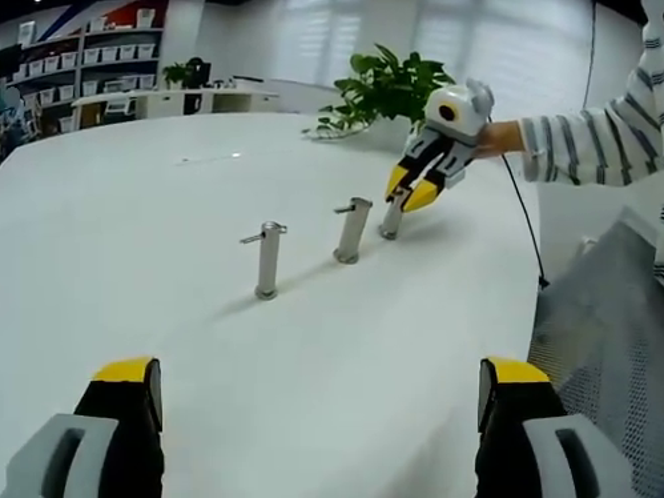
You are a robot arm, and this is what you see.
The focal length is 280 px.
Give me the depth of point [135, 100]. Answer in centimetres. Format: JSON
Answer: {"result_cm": 292.8}
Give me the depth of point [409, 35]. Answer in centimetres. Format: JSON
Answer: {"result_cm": 213.3}
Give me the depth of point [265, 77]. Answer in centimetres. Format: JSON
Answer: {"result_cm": 361.1}
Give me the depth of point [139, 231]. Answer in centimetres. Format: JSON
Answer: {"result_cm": 25.3}
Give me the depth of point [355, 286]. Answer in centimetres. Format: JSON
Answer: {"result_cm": 26.0}
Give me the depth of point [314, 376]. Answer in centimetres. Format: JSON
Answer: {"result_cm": 17.1}
